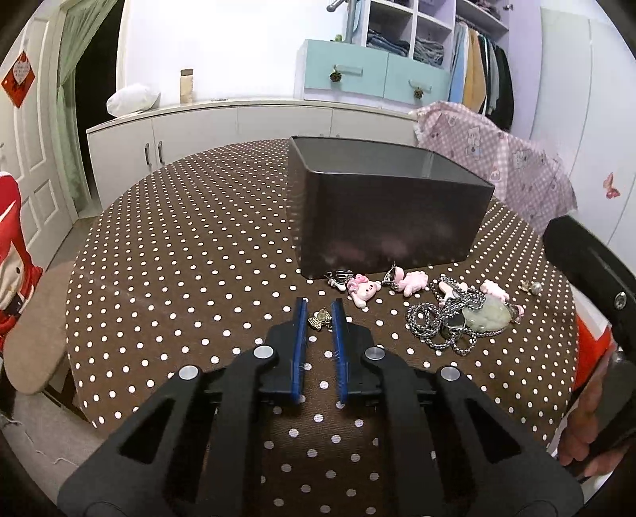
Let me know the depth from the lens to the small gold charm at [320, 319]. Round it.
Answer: 12 cm
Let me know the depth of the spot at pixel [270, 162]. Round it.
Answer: 33 cm
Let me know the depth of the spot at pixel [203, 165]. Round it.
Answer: 31 cm
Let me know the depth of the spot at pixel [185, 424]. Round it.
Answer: 4 cm
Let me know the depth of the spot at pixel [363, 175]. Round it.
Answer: 12 cm
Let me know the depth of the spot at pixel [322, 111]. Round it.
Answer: 87 cm
